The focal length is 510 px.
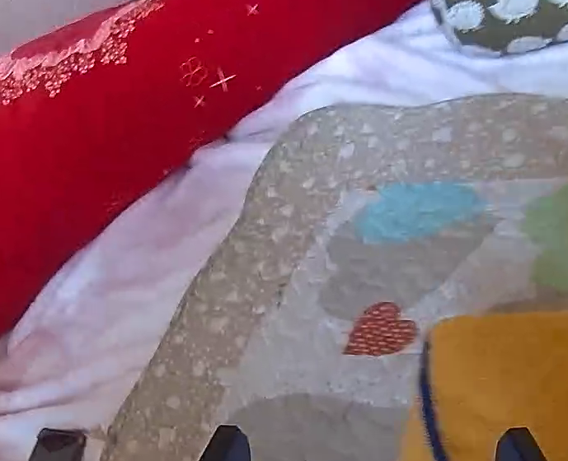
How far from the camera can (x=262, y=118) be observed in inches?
22.76

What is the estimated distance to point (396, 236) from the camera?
35.7 cm

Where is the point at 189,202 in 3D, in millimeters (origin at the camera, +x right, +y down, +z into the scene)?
(-109, -34, 577)

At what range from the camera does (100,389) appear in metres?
0.414

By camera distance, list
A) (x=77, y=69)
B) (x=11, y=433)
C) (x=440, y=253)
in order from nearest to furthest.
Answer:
1. (x=440, y=253)
2. (x=11, y=433)
3. (x=77, y=69)

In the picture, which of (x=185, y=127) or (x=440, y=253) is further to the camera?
(x=185, y=127)

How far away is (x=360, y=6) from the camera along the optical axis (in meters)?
0.584

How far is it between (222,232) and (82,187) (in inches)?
8.43

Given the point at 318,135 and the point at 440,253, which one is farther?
the point at 318,135

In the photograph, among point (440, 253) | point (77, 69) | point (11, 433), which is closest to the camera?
point (440, 253)

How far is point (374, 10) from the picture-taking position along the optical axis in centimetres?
59.4

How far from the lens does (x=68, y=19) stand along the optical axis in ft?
4.150

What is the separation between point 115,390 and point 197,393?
0.096 metres

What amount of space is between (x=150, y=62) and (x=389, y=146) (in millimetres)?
292

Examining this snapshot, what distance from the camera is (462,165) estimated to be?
36.3 cm

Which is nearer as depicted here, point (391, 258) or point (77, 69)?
point (391, 258)

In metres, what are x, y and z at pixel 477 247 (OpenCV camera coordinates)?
(0.125, 0.009, 0.313)

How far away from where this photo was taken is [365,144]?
442 mm

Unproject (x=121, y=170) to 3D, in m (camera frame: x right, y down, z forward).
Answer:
(-0.196, -0.075, 0.585)

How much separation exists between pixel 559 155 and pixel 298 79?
0.346 m

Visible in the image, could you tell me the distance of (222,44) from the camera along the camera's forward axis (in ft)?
1.801

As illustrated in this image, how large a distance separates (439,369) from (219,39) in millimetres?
467

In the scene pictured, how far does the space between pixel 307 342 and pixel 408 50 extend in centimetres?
33.6
